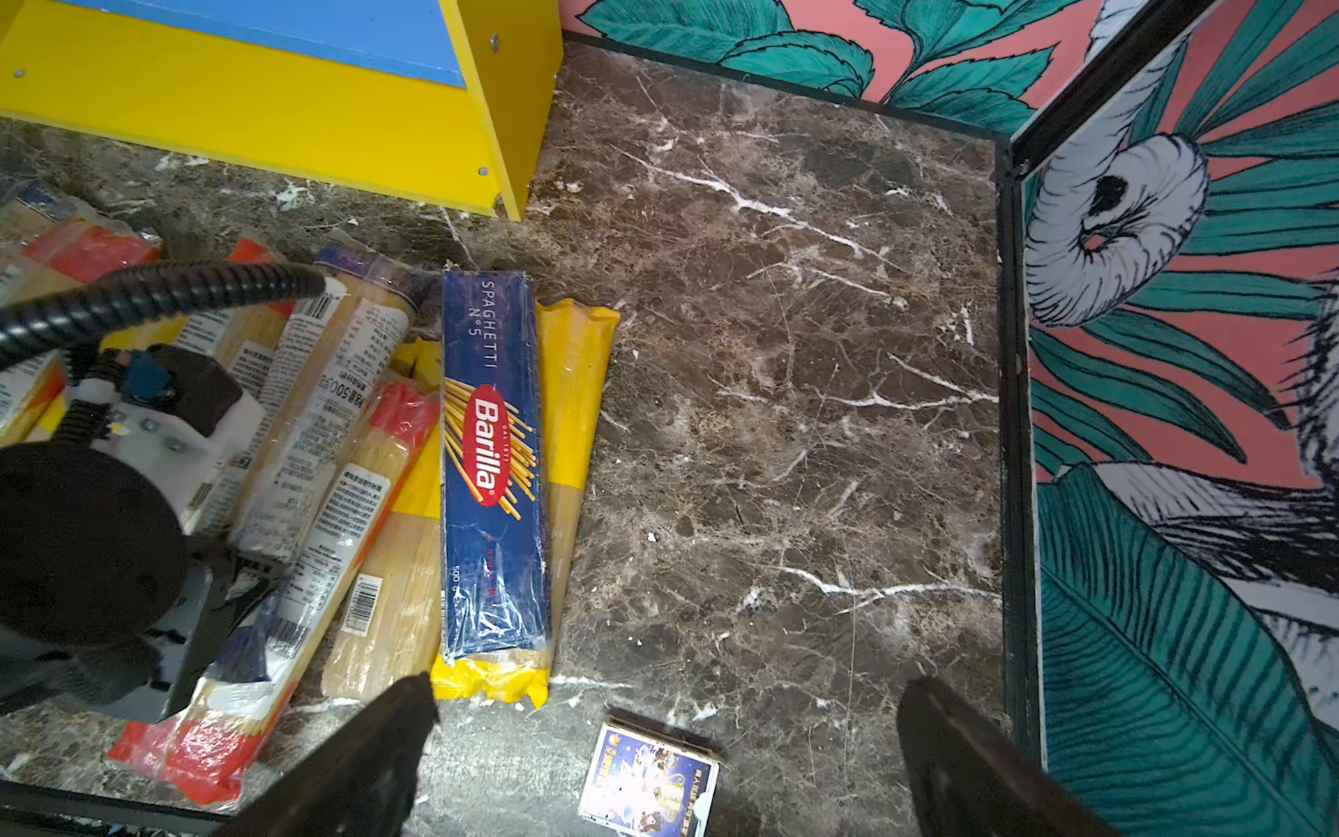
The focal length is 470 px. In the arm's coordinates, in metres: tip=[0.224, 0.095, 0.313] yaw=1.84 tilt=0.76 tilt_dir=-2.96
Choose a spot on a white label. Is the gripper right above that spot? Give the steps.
White label: at (360, 492)
Spot straight below the gripper: (634, 610)
Offset right in the picture ≈ -0.205 m
Offset up in the picture ≈ 0.078 m
Picture right, in the arm's axes = (cos(yaw), sin(yaw)) = (cos(1.84), sin(1.84)) = (-0.266, 0.964)
Picture up, in the arm's axes = (-sin(yaw), cos(yaw)) = (-0.964, -0.266)
Move = offset right × picture right + offset up × picture up = -0.205 × (-0.266, 0.964) + 0.078 × (-0.964, -0.266) = (-0.021, -0.218) m
Goal = tip + move = (0.224, 0.095) + (-0.021, -0.218) = (0.203, -0.123) m
Length of the move = √((-0.021)² + (-0.218)²) = 0.219 m
Lined up (within 0.02 m)? 0.219 ≥ 0.02, so no
